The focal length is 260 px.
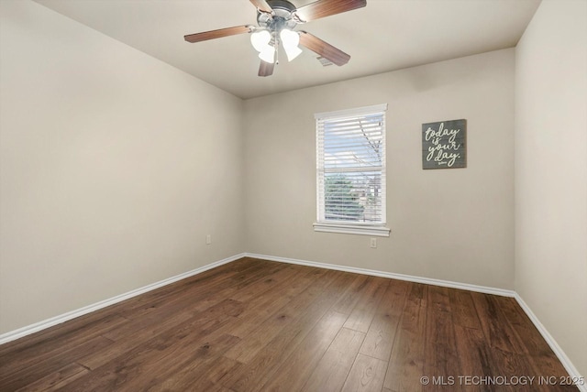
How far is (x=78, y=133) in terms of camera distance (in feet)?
7.65

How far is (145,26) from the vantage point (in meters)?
2.36

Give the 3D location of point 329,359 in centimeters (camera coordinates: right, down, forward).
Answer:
(24, 111, 173)

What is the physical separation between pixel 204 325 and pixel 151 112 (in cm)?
237

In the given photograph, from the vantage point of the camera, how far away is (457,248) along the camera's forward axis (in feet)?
9.70

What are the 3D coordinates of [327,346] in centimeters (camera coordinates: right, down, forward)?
(25, 110, 187)

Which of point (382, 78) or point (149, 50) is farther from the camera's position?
point (382, 78)

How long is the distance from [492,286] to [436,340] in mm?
1387

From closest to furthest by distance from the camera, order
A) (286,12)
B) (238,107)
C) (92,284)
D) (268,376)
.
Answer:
(268,376) < (286,12) < (92,284) < (238,107)

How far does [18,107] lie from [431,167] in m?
3.95

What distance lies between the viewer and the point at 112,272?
8.50ft

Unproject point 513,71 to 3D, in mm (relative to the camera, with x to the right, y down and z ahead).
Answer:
(2305, -1304, 2686)

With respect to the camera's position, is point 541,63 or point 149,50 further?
point 149,50

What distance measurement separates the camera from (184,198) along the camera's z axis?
336cm

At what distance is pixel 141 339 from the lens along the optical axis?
6.52ft

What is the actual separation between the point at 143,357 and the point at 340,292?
1.90 m

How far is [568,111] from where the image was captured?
1.63 meters

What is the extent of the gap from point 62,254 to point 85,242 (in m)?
0.18

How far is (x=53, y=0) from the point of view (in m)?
2.04

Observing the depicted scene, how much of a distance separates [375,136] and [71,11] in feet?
10.8

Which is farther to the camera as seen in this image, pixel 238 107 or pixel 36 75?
pixel 238 107

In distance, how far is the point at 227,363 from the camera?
5.57ft

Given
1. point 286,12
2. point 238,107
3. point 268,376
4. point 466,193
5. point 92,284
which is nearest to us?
point 268,376
